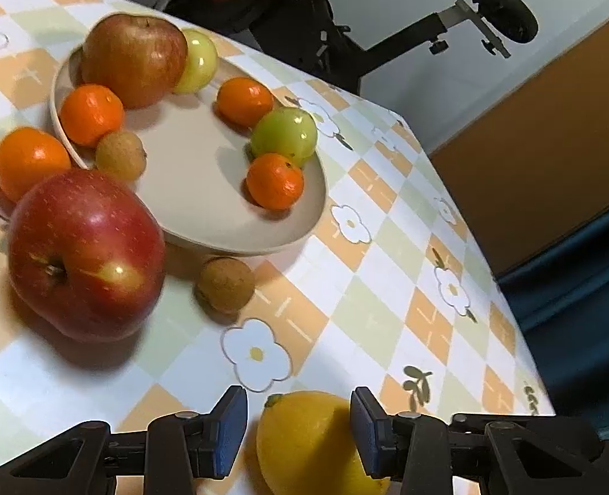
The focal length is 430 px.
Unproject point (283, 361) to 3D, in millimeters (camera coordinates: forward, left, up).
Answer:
(222, 11, -60)

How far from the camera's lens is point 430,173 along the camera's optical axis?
558mm

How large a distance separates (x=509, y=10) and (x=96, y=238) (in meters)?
1.077

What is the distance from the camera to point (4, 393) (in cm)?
12.3

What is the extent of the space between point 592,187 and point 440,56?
748 mm

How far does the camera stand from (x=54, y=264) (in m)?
0.126

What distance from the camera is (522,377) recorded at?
41.8 cm

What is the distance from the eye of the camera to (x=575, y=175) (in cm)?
75.8

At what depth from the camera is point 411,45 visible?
3.438 feet

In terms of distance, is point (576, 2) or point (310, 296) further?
point (576, 2)

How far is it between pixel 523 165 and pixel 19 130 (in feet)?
2.901

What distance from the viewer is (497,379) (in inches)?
14.76

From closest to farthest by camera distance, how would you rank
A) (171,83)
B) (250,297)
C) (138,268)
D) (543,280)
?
(138,268), (250,297), (171,83), (543,280)

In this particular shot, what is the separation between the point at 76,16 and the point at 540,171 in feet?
2.795

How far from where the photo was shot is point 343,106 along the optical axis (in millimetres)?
496

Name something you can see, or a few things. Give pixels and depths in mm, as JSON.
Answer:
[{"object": "plate", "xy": [215, 218], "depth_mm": 243}, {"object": "mandarin", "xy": [31, 161], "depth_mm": 153}, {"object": "small brown fruit", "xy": [227, 280], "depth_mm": 199}, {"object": "red apple", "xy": [87, 256], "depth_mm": 124}, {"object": "yellow citrus fruit", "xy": [315, 456], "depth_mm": 141}]

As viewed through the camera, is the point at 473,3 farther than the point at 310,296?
Yes

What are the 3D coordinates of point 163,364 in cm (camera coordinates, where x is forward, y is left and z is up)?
(17.7, 6.3, -5.1)
